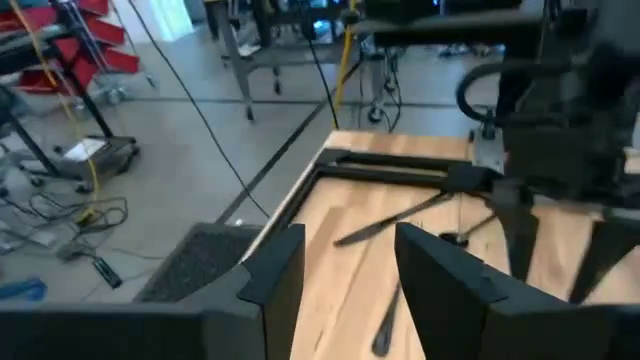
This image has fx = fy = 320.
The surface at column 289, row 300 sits 3.1in from the camera.
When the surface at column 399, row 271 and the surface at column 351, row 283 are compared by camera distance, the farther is the surface at column 351, row 283.
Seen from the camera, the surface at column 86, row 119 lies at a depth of 128.0in.
